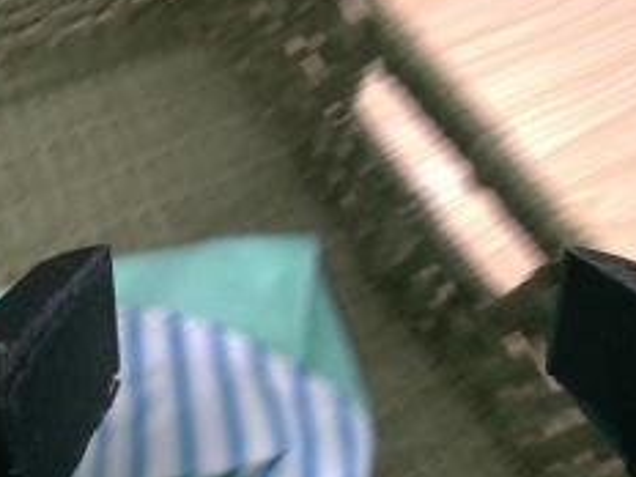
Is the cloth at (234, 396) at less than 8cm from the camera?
No
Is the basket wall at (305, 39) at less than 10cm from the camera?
No
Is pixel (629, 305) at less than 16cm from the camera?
Yes
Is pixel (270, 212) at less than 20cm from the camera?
No
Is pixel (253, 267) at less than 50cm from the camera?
Yes
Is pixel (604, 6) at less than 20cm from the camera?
No
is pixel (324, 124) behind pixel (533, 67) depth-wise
No
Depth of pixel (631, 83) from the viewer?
Around 33.5cm.
